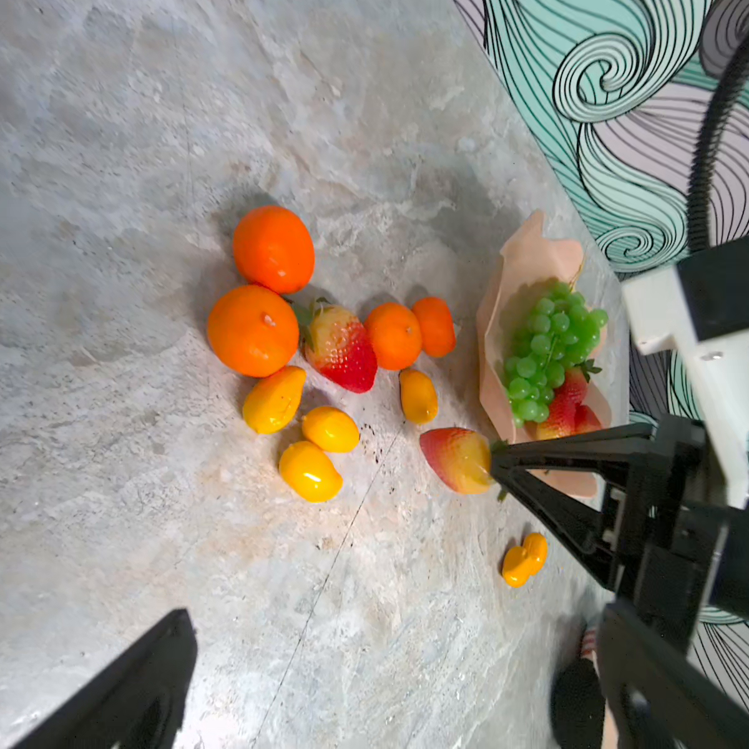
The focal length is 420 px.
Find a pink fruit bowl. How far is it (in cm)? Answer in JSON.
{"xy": [537, 261], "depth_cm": 41.9}
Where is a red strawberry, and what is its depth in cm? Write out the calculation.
Pixel: (454, 448)
Edges: (453, 428), (458, 492)
Span in pixels = √((458 − 453)² + (492 − 428)²) = 64 px
Physical span ≈ 3.5 cm
Distance from the camera = focal length × physical span ÷ span in pixels = 420 × 3.5 ÷ 64 = 23.0 cm
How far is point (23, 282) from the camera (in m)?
0.160
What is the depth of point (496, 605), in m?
0.390
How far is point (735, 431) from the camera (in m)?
0.161
